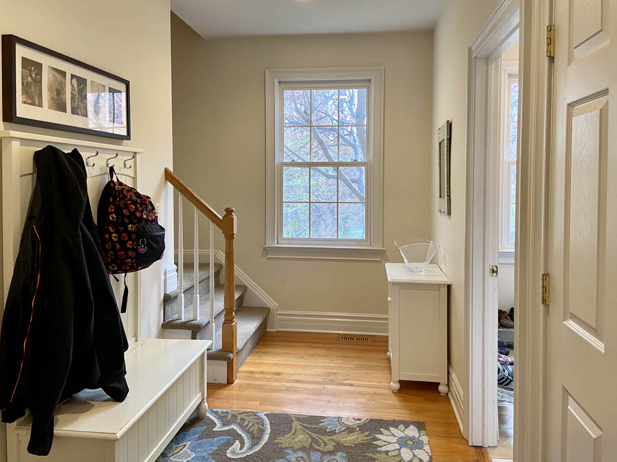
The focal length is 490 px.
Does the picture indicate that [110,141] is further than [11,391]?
Yes

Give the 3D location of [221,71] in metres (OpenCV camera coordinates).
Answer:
(-0.79, -1.45, 4.48)

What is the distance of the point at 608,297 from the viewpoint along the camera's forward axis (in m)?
1.11

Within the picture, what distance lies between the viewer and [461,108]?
9.30 ft

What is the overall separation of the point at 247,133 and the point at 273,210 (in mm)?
745

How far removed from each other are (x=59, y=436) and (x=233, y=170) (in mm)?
3083

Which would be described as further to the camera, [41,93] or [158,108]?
[158,108]

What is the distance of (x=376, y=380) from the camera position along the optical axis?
11.1 feet

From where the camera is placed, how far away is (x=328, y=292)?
14.8 feet

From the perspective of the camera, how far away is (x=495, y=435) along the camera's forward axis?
2.53 metres

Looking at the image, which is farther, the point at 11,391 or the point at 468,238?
the point at 468,238

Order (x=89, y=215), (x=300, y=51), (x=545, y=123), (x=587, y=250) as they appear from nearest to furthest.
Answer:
(x=587, y=250) → (x=545, y=123) → (x=89, y=215) → (x=300, y=51)

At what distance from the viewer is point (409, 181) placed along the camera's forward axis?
4359mm

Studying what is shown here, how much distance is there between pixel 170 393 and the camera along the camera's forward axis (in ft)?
7.48

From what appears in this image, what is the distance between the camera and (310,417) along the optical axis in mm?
2805

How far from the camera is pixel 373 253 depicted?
442 cm

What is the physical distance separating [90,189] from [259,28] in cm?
248

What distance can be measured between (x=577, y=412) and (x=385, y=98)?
137 inches

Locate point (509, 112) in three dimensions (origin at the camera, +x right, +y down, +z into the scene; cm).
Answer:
(164, -97, 402)

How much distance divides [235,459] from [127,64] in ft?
7.28

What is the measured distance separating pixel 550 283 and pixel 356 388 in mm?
2041

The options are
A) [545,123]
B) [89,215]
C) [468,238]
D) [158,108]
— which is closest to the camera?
[545,123]

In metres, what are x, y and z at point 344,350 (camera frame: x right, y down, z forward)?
(0.29, 0.98, 4.04)
